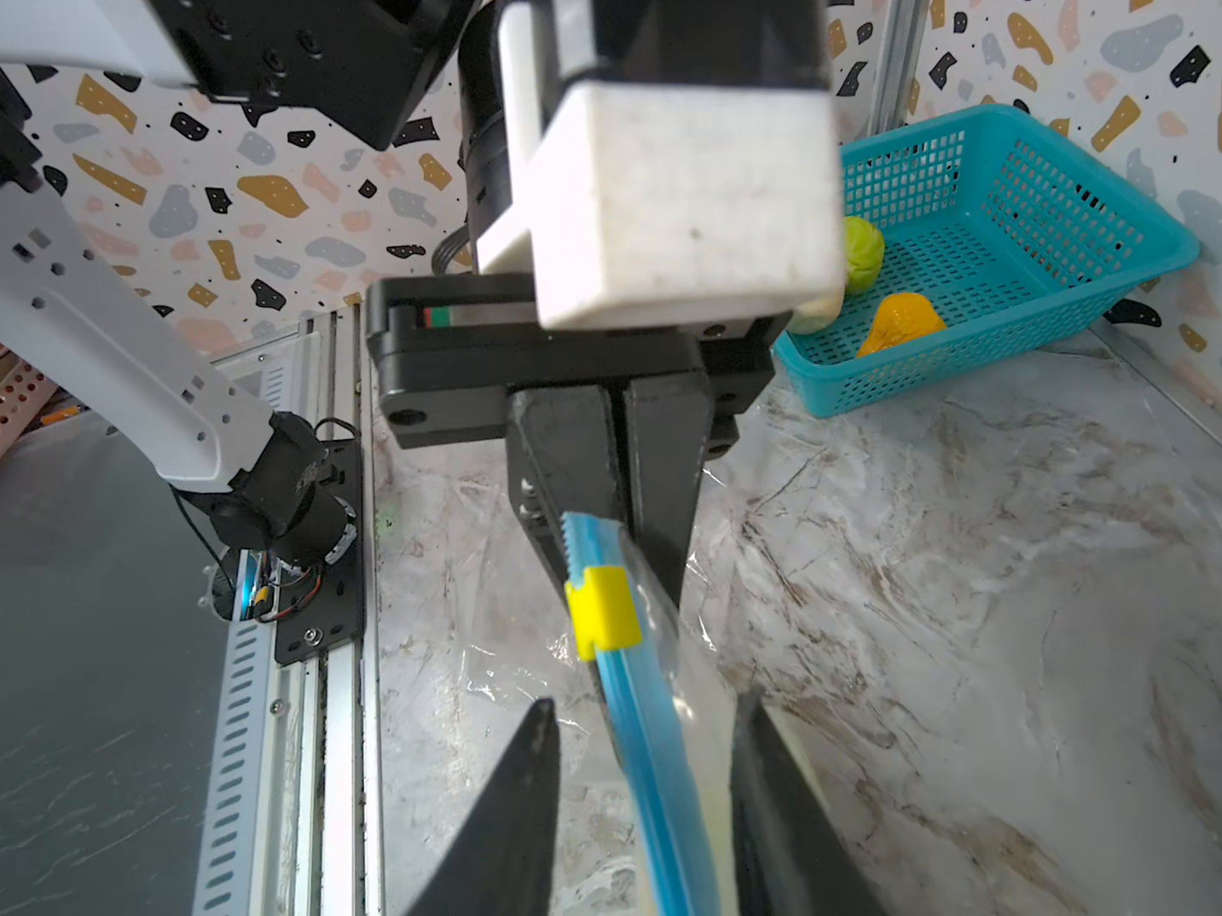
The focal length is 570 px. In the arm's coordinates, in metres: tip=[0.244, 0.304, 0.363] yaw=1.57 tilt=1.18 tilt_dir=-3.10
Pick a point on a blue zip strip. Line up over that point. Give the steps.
Blue zip strip: pixel (637, 744)
Going straight down, the gripper lands at: (710, 876)
Gap right in the picture ~ -0.003 m
Gap up in the picture ~ -0.001 m
Picture right, in the arm's axes = (cos(yaw), sin(yaw)) = (cos(1.57), sin(1.57)) = (0.001, 1.000)
Picture up, in the arm's axes = (-sin(yaw), cos(yaw)) = (-1.000, 0.001)
Move = gap right * picture right + gap up * picture up = -0.003 * (0.001, 1.000) + (-0.001) * (-1.000, 0.001) = (0.001, -0.003) m
Target = tip + move = (0.244, 0.304) + (0.001, -0.003) = (0.245, 0.301) m
Distance to move = sqrt(0.001**2 + (-0.003)**2) = 0.003 m
Lined up before the move (within 0.02 m)? 0.003 < 0.02, so yes
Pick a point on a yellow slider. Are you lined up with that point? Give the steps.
Yellow slider: pixel (603, 610)
Going straight down, the gripper lands at: (710, 876)
Gap right in the picture ~ -0.009 m
Gap up in the picture ~ 0.018 m
Picture right, in the arm's axes = (cos(yaw), sin(yaw)) = (cos(1.57), sin(1.57)) = (0.001, 1.000)
Picture up, in the arm's axes = (-sin(yaw), cos(yaw)) = (-1.000, 0.001)
Move = gap right * picture right + gap up * picture up = -0.009 * (0.001, 1.000) + 0.018 * (-1.000, 0.001) = (-0.018, -0.009) m
Target = tip + move = (0.244, 0.304) + (-0.018, -0.009) = (0.226, 0.295) m
Distance to move = sqrt((-0.018)**2 + (-0.009)**2) = 0.02012 m
Lined up (within 0.02 m)? 0.02012 >= 0.02, so no
